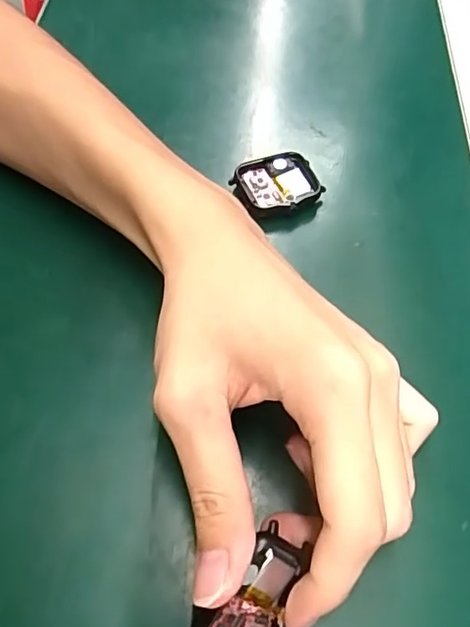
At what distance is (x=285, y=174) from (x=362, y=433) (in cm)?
17.9

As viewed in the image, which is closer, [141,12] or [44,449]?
[44,449]

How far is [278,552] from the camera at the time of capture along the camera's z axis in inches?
7.42

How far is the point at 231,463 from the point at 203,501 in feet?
0.051

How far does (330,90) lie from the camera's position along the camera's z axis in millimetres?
353

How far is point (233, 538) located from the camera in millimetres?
175

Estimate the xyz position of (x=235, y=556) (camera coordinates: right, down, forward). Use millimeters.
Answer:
(1, 77, 173)

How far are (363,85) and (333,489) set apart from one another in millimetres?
286

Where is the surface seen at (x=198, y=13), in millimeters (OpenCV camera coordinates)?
(-26, -222, 390)

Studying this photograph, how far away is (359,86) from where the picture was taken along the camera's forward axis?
0.355 meters

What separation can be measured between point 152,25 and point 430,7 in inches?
9.03

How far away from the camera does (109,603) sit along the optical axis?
0.662 ft

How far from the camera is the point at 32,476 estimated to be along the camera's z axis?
0.219 m

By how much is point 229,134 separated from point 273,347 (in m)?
0.191

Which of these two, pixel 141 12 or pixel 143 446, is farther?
pixel 141 12

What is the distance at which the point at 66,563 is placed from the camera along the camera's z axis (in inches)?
8.06

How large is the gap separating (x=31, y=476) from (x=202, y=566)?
3.39 inches

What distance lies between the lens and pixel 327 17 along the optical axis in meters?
0.393

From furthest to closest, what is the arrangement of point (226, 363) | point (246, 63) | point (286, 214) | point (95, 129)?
point (246, 63) → point (286, 214) → point (95, 129) → point (226, 363)

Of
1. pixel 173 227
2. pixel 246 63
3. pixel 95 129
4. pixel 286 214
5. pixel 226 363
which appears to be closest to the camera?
pixel 226 363

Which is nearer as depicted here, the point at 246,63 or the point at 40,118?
the point at 40,118

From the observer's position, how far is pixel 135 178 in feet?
0.764

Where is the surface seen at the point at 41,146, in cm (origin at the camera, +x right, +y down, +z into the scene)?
(-9.5, -8.2, 26.2)
